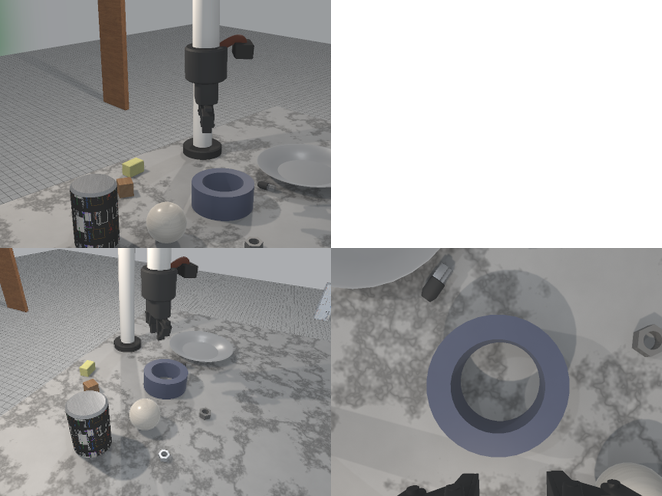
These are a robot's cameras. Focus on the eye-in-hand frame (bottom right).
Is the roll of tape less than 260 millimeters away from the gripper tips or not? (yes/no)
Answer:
yes
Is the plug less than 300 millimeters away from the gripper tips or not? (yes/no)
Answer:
yes
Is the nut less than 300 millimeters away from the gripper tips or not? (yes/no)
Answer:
yes
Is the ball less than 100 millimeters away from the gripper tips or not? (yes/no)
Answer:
no
